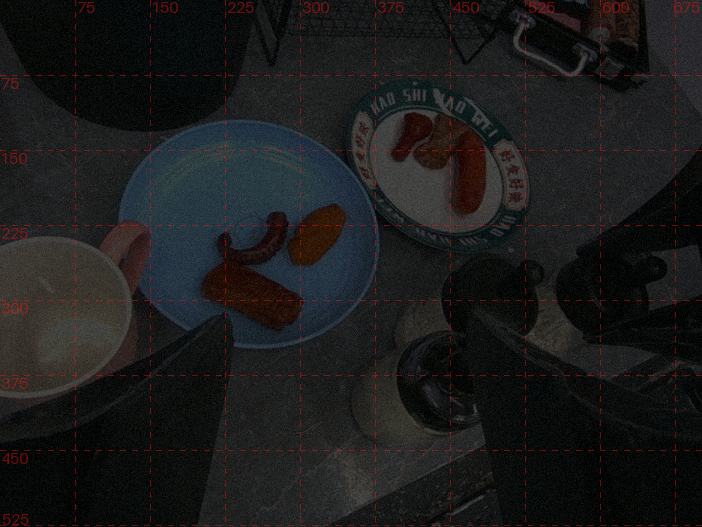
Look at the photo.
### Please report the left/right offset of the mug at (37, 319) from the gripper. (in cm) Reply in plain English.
The horizontal offset in the image from the tool tip to the mug at (37, 319) is 18.9cm to the left.

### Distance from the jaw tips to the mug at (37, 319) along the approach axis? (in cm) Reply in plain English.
The gripper's remaining advance to be level with the mug at (37, 319) is 7.6cm.

